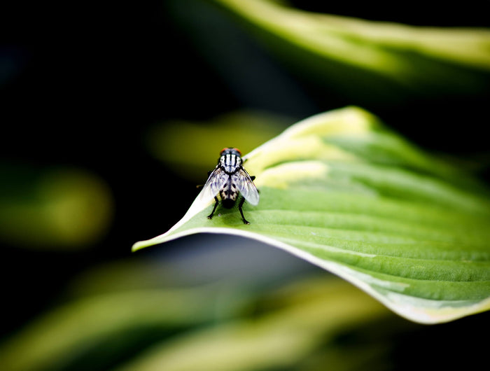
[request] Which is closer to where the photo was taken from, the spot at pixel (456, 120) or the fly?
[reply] The fly is nearer.
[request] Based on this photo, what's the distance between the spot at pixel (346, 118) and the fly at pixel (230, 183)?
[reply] Somewhere around 0.030 m.
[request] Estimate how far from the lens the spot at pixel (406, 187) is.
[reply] I'd say 0.101 m.
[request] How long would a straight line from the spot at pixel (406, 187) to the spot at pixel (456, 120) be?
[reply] Estimated: 0.029 m.
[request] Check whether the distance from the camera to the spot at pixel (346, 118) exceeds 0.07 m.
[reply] Yep
